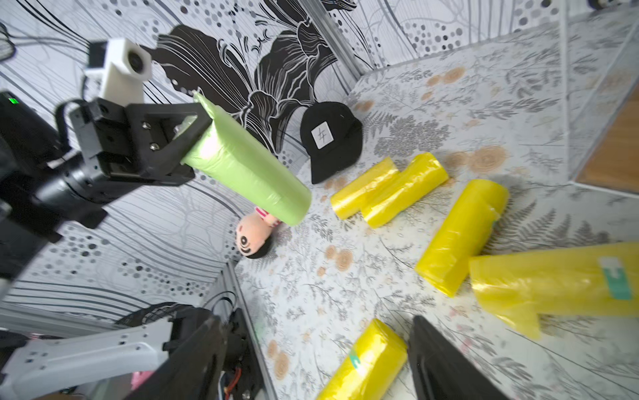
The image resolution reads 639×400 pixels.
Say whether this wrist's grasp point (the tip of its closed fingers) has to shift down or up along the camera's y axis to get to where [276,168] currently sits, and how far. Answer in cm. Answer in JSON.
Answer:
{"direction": "up", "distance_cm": 8.4}

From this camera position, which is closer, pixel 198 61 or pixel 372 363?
pixel 372 363

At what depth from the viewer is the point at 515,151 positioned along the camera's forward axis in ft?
0.986

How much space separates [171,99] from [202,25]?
185 millimetres

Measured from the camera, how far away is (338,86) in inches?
30.63

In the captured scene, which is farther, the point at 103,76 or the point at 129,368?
the point at 129,368

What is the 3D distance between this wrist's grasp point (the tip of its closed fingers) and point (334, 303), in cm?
30.9

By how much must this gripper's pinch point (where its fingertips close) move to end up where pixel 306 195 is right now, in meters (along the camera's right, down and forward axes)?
(-0.013, -0.056, 0.183)

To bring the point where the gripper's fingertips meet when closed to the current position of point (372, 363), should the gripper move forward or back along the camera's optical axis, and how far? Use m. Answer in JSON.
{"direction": "forward", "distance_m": 0.154}

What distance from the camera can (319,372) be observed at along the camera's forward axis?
339 mm

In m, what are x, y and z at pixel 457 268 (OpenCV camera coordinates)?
(0.156, 0.071, 0.248)

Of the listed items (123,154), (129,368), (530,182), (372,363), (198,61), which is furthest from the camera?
(198,61)

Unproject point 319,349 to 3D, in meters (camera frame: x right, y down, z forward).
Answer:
(0.004, 0.223, 0.359)

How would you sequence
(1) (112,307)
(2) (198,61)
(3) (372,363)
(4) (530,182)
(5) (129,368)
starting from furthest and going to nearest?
(1) (112,307) > (2) (198,61) > (5) (129,368) > (4) (530,182) > (3) (372,363)

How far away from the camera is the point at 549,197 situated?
252 mm

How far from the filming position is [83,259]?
561 millimetres

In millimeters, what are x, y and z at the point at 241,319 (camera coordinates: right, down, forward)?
(-174, 259, 520)

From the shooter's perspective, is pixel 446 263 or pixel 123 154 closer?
pixel 123 154

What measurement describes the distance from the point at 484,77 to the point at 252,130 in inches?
22.18

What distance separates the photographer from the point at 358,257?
15.44 inches

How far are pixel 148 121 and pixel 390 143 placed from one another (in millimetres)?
419

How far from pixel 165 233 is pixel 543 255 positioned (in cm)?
77.3

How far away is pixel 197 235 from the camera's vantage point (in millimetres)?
684

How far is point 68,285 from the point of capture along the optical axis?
559 mm

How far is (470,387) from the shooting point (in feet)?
0.198

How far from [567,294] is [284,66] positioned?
72.6 cm

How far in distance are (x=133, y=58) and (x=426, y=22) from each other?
575 mm
